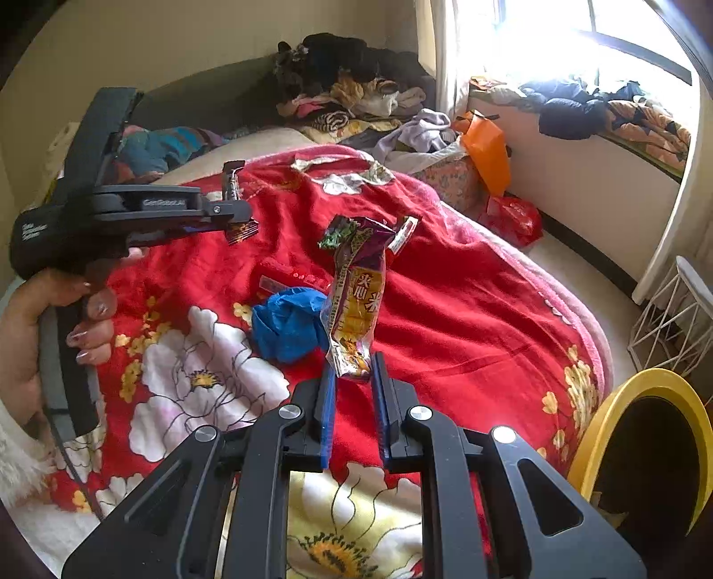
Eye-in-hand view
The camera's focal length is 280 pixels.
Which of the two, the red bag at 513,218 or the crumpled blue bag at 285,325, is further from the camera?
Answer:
the red bag
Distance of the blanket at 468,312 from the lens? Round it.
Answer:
0.23m
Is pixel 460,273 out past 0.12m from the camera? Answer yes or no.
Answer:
yes
